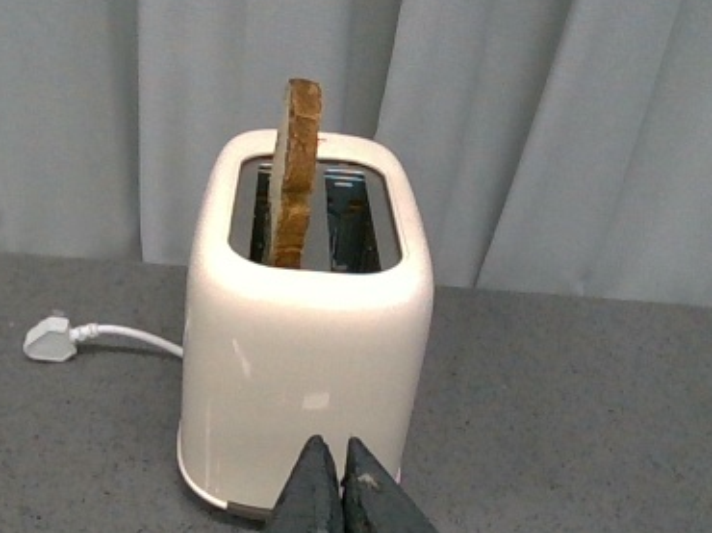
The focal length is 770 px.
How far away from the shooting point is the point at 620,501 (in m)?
0.50

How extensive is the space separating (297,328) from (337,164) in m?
0.16

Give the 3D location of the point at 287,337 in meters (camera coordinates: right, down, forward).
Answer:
(-0.033, 0.034, 0.369)

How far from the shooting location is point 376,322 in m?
0.37

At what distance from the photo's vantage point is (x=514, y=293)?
2.367 feet

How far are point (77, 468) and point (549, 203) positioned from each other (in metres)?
0.43

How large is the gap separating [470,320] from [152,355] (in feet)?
0.89

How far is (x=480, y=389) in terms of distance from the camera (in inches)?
23.01

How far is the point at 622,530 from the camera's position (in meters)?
0.48

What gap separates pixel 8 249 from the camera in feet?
2.22

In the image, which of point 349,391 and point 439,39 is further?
point 439,39

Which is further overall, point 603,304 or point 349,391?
point 603,304

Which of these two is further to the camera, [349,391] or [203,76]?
[203,76]

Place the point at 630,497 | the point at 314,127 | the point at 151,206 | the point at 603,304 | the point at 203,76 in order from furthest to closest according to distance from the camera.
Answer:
1. the point at 603,304
2. the point at 151,206
3. the point at 203,76
4. the point at 630,497
5. the point at 314,127

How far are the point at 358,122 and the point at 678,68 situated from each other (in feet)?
0.80

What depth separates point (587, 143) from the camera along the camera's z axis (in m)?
0.64

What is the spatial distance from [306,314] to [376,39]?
0.32 m

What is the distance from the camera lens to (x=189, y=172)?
0.64 metres

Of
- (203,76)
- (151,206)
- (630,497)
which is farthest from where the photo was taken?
(151,206)

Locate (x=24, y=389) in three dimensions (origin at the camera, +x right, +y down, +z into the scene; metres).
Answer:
(-0.232, 0.086, 0.508)

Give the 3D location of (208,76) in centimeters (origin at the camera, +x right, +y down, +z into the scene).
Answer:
(-11.6, -14.8, 60.2)

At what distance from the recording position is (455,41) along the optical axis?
1.929 ft

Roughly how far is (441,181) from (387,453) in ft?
0.94
